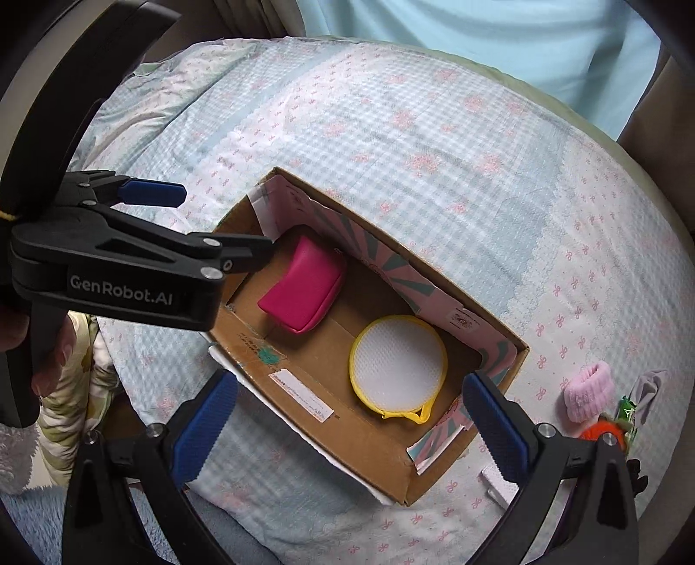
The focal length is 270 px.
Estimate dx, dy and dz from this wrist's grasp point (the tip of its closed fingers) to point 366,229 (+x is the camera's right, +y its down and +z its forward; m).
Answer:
(0.016, -0.099, 0.109)

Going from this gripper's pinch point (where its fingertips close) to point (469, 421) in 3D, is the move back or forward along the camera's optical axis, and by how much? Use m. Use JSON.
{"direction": "forward", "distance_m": 0.058}

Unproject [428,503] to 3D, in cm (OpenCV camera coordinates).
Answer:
(9.6, 24.6, 23.9)

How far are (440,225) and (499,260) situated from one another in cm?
9.0

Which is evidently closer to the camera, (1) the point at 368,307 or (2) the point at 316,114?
(1) the point at 368,307

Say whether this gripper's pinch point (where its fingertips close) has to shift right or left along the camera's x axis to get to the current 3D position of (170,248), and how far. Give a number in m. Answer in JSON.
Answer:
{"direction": "left", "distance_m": 0.062}

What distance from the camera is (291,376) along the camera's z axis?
0.257 metres

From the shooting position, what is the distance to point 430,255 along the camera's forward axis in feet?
1.049

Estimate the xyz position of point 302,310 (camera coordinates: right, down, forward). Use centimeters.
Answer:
(-4.9, 1.3, 28.4)

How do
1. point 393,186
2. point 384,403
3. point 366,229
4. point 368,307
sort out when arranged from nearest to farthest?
point 366,229
point 384,403
point 368,307
point 393,186

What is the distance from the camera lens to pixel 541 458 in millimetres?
52

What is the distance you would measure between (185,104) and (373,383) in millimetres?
941

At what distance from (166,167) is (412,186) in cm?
57.7

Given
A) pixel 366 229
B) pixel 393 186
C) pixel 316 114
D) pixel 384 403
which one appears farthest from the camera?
pixel 316 114

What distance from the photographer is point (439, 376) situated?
26.7 centimetres

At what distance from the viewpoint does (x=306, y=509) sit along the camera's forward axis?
0.256 meters

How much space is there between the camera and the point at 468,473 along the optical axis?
24.2 centimetres

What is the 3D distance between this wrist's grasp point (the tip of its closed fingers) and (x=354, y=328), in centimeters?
18.0

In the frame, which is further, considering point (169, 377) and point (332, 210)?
point (169, 377)

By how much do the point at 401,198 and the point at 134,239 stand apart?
1.099ft

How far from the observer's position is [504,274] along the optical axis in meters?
0.296

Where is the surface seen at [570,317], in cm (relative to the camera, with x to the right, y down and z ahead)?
(29.5, 2.6, 26.2)

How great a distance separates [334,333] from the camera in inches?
12.24

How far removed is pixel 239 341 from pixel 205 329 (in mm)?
186

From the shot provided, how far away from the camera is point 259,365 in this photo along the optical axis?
0.236 m

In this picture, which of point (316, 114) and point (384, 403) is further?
point (316, 114)

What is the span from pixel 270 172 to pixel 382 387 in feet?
0.877
